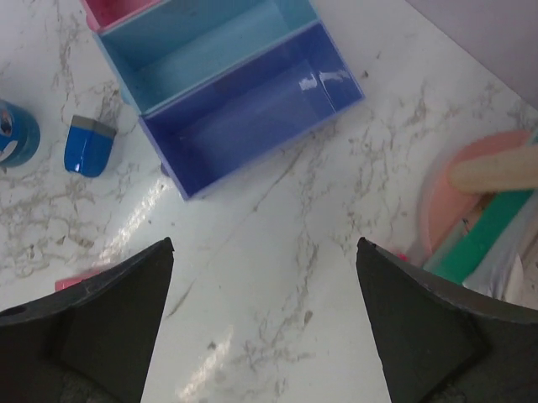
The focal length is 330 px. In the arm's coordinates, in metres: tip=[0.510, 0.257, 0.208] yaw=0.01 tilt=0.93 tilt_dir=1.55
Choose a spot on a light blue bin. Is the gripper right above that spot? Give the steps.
Light blue bin: pixel (178, 45)
Where the gripper would land: (257, 234)
Error right in the image ≈ -0.078 m
Error up in the image ≈ 0.188 m
Image right, in the arm's axes = (cos(yaw), sin(yaw)) = (cos(0.01), sin(0.01)) = (1.000, 0.010)
Image up, in the arm's axes = (-sin(yaw), cos(yaw)) = (-0.010, 1.000)
Move = error right * image right + error up * image up = -0.078 * (1.000, 0.010) + 0.188 * (-0.010, 1.000) = (-0.080, 0.187) m
Goal = tip + move = (0.510, 0.257) + (-0.080, 0.187) = (0.430, 0.444) m
Distance to move = sqrt((-0.080)^2 + 0.187^2) = 0.203 m
Lined up (within 0.02 m)? 0.203 >= 0.02, so no
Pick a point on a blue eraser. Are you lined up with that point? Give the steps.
Blue eraser: pixel (90, 138)
Where the gripper would land: (257, 234)
Error right in the image ≈ -0.147 m
Error up in the image ≈ 0.085 m
Image right, in the arm's axes = (cos(yaw), sin(yaw)) = (cos(0.01), sin(0.01)) = (1.000, 0.010)
Image up, in the arm's axes = (-sin(yaw), cos(yaw)) = (-0.010, 1.000)
Move = error right * image right + error up * image up = -0.147 * (1.000, 0.010) + 0.085 * (-0.010, 1.000) = (-0.148, 0.084) m
Goal = tip + move = (0.510, 0.257) + (-0.148, 0.084) = (0.362, 0.341) m
Distance to move = sqrt((-0.148)^2 + 0.084^2) = 0.170 m
Lined up (within 0.02 m)? 0.170 >= 0.02, so no
